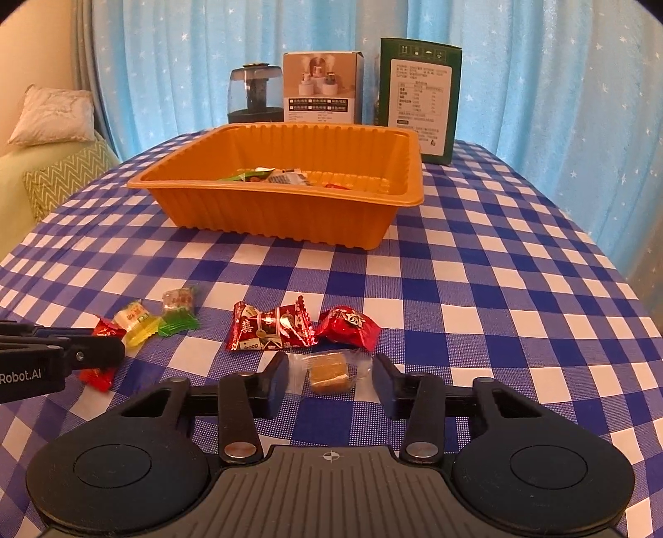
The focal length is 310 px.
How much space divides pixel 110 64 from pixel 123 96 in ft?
0.624

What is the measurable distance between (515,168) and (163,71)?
1.254 meters

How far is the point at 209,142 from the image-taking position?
35.0cm

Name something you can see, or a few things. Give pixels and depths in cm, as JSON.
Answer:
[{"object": "red candy", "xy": [350, 327], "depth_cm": 17.4}, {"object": "red packet", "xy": [269, 327], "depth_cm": 17.6}, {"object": "orange tray", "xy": [269, 211], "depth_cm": 24.8}]

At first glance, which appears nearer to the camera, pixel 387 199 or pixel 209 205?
pixel 387 199

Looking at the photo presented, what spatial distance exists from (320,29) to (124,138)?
3.392 ft

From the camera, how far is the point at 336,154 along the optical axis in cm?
37.4

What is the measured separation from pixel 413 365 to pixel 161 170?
30.4cm

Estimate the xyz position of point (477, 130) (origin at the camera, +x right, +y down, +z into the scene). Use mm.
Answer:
(363, -384, 633)

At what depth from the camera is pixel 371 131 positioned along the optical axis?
350 mm

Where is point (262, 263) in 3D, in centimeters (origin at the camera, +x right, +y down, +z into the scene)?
(-5.5, -1.9, 24.7)

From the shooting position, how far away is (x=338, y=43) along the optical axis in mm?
674

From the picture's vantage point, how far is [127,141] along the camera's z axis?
43.17 inches

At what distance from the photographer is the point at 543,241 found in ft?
0.941

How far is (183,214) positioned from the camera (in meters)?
0.276

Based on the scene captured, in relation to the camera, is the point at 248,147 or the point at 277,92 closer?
the point at 248,147

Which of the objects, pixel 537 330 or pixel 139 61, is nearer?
pixel 537 330

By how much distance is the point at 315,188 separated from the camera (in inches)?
8.39
